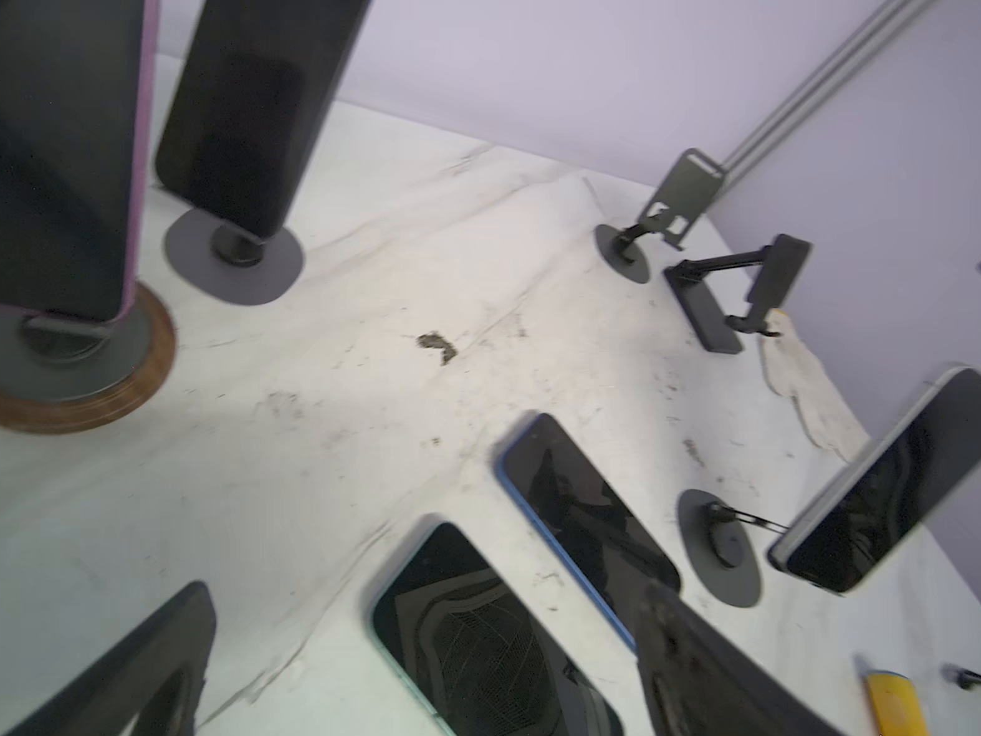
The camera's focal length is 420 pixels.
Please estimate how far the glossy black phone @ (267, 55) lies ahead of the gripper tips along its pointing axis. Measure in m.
0.189 m
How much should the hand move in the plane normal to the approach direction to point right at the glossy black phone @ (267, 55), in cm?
Left: 7.7 cm / up: 12.3 cm
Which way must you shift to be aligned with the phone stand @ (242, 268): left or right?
Left
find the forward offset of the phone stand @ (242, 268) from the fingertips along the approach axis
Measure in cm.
21.9 cm
